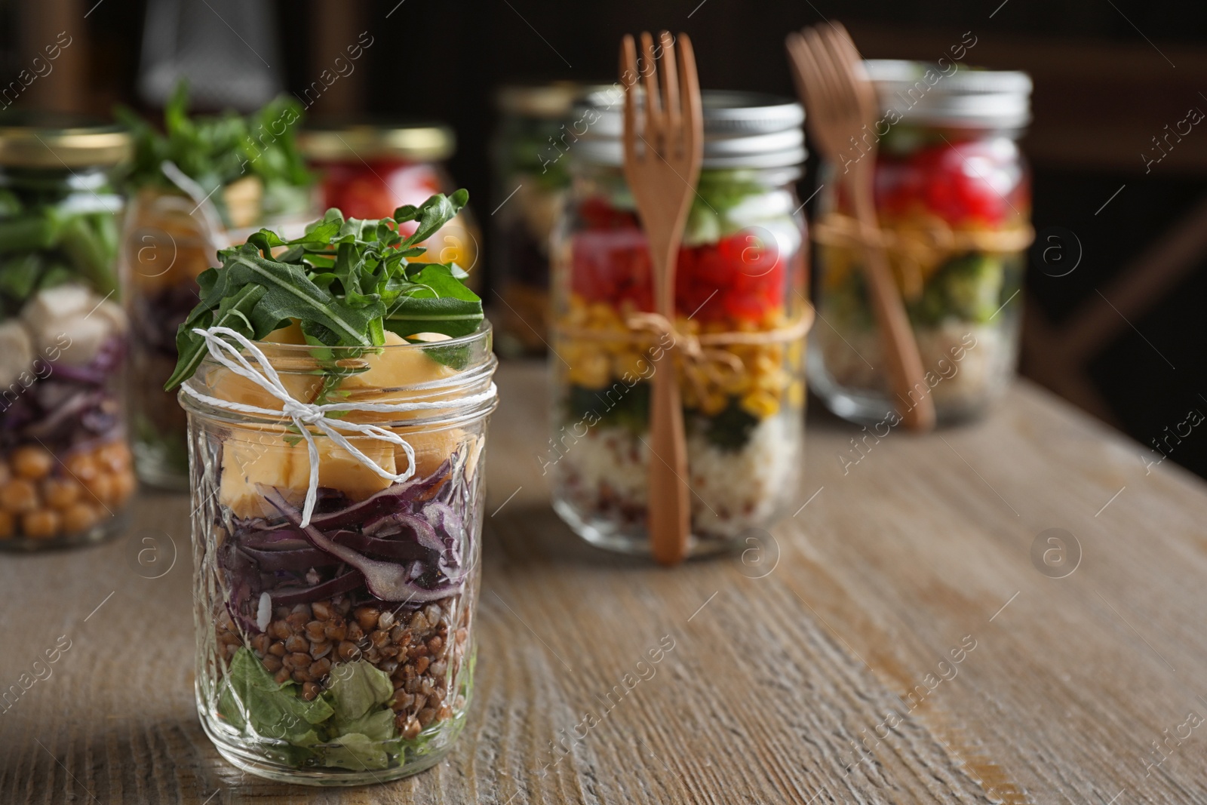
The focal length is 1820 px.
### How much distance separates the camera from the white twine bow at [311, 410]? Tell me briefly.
The distance from the camera to the white twine bow at [311, 410] is 0.427 m.

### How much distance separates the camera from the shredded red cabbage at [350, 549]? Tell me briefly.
The distance from the camera to the shredded red cabbage at [350, 549] is 0.433 m.

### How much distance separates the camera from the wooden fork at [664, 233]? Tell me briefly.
The distance from the camera to the wooden fork at [664, 233] is 0.556 m.

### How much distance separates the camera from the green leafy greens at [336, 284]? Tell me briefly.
The distance from the camera to the green leafy greens at [336, 284] is 0.441 m.

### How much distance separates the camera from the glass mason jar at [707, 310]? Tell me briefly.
The distance from the camera to the glass mason jar at [707, 310] is 0.571 m.

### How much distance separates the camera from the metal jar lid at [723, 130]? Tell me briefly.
The distance from the camera to the metal jar lid at [723, 130] is 0.564 m.

